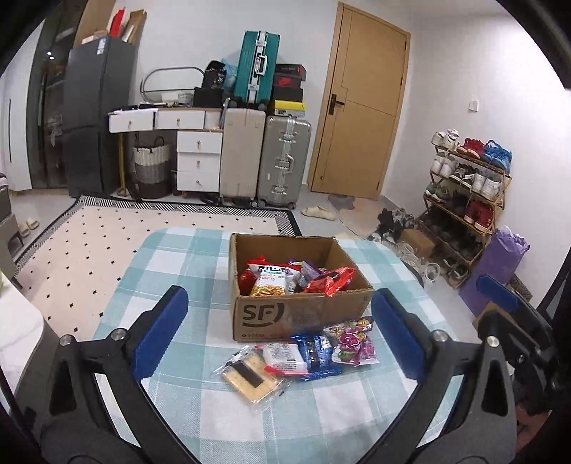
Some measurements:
quick q: pixel 365,150 under 0.9 metres from the cam? (yes/no) No.
Work out whether pixel 253,240 or pixel 330,323 is the more distant one. Tell me briefly. Pixel 253,240 is deeper.
depth of pixel 437,245
Tell me briefly. 1.42 metres or so.
I need the actual distance from pixel 283,43 to pixel 253,240, not the on-screen one. Tell me briefly. I get 2.13 metres.
Measured from the camera, is pixel 213,346 farther than pixel 283,43? (yes/no) No.
What is the distance between the camera and pixel 136,135? Tell me briefly. Its depth is about 1.65 metres.
Not the pixel distance, the real one: how far is pixel 437,245 from pixel 365,150? Tell me briefly. The distance is about 1.36 metres.
